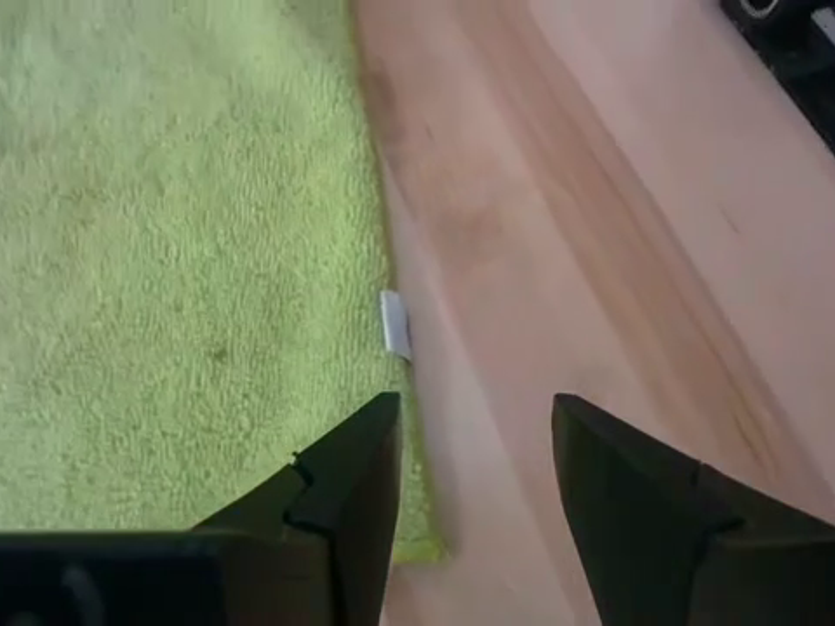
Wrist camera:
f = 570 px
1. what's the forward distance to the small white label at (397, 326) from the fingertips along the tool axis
about 0.063 m
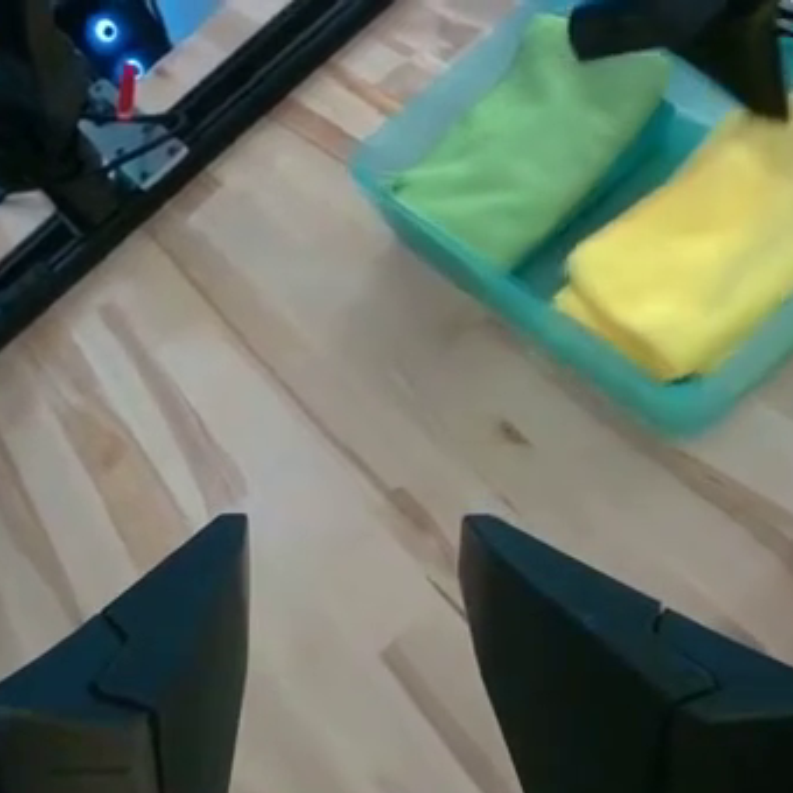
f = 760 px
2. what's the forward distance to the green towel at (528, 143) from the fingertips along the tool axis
about 0.362 m
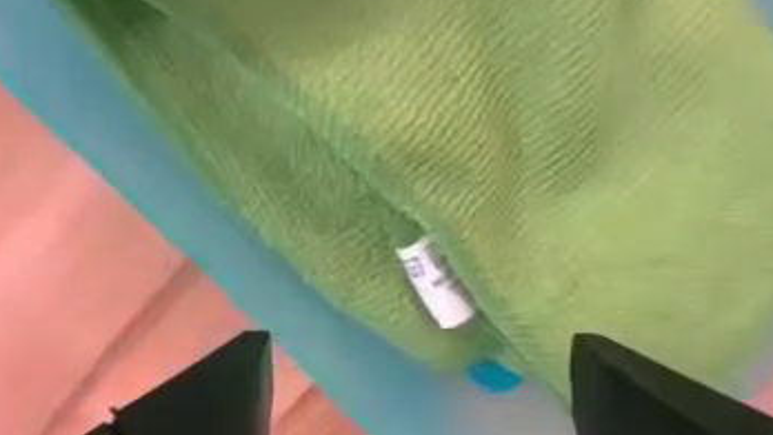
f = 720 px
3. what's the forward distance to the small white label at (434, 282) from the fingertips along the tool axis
about 0.038 m
